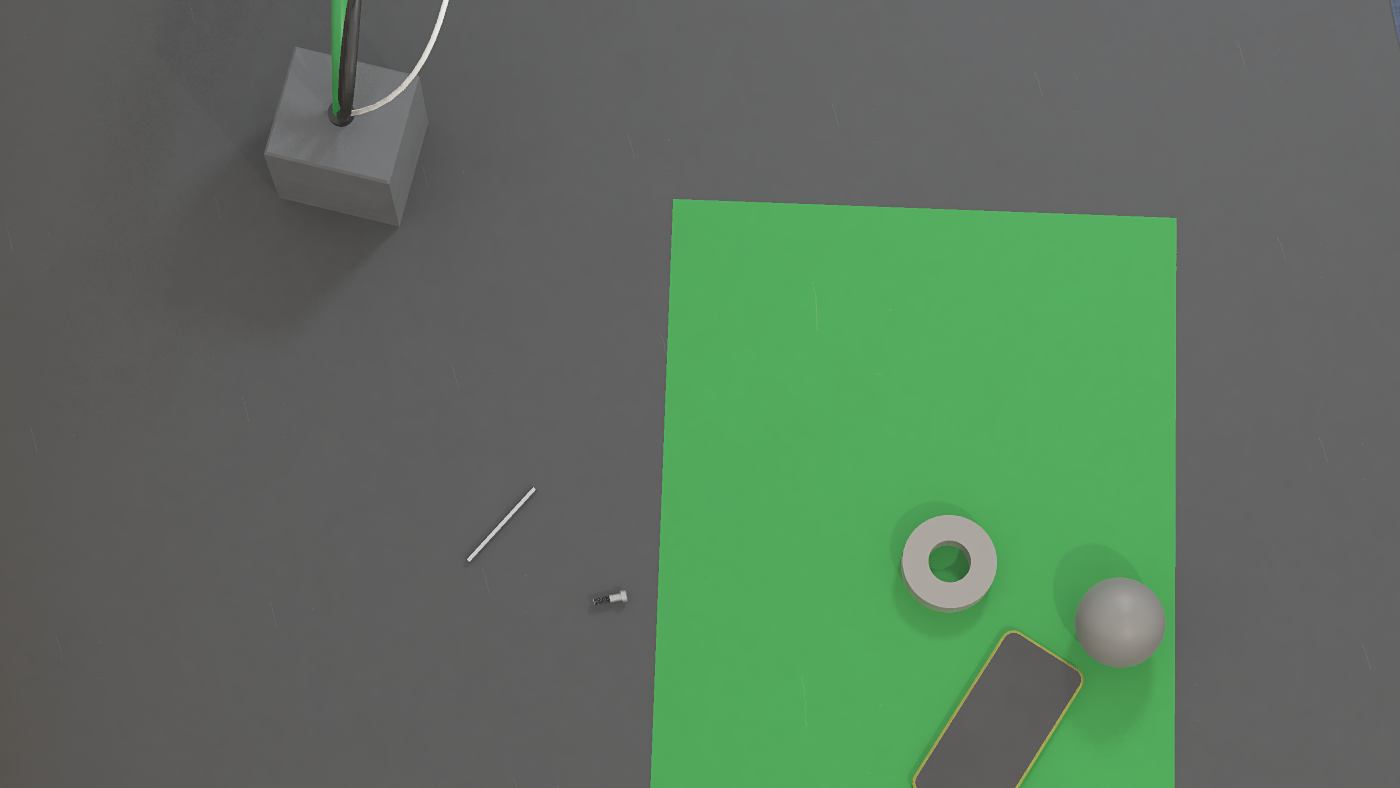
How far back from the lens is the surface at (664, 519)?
2.66 meters

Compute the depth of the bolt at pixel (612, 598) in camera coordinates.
2.63 meters

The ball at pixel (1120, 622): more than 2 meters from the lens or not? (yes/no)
yes

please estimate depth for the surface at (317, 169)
2.61 meters

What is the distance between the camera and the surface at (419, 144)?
2.71 meters

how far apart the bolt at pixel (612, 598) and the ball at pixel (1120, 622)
0.38 meters

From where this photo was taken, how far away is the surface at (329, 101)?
2.61 meters

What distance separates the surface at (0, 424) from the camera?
2.67 meters

